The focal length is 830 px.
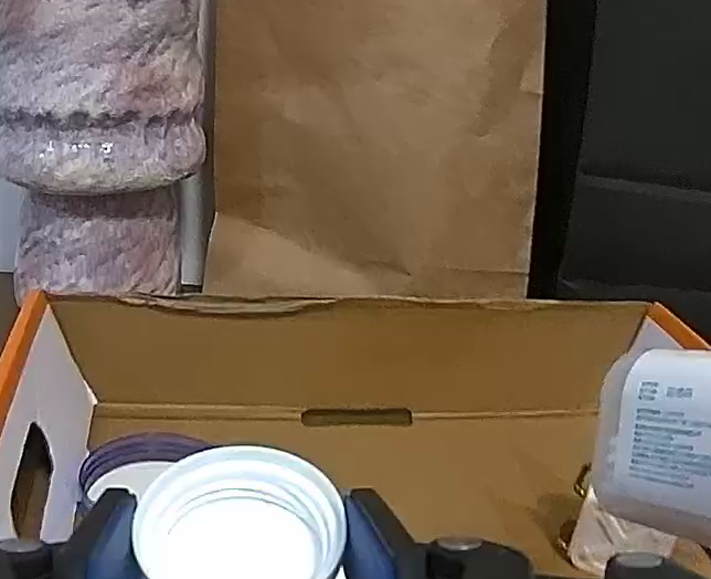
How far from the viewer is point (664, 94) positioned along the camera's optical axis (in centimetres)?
44.8

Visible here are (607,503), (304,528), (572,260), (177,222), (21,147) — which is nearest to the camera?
(304,528)

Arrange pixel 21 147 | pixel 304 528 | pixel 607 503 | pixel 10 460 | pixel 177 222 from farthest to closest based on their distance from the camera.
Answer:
pixel 177 222 > pixel 21 147 > pixel 10 460 > pixel 607 503 > pixel 304 528

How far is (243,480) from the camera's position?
153 millimetres

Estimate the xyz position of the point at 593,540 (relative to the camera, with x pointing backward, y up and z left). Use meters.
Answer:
(-0.325, -0.103, -0.102)

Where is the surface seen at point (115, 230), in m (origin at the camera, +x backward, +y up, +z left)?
(-0.469, 0.035, 0.140)

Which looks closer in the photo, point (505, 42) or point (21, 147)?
point (21, 147)

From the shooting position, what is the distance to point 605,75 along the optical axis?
1.455 ft

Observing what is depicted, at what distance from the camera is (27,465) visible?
0.946ft

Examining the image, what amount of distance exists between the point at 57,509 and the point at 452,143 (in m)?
0.31

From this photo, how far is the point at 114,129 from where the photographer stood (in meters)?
0.43

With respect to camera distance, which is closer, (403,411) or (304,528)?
(304,528)

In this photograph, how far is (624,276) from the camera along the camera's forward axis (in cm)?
48.3

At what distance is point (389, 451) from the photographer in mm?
408

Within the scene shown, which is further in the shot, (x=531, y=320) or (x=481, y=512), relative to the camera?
(x=531, y=320)

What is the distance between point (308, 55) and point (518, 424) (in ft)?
0.82

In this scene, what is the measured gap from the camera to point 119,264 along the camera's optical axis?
0.48 metres

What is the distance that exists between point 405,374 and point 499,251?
125 millimetres

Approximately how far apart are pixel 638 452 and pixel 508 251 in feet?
1.18

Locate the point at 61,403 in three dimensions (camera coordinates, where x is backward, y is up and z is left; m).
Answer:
(-0.350, -0.051, 0.131)

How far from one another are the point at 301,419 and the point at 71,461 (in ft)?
0.42

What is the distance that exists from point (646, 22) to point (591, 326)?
0.17 metres

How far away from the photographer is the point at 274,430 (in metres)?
0.41
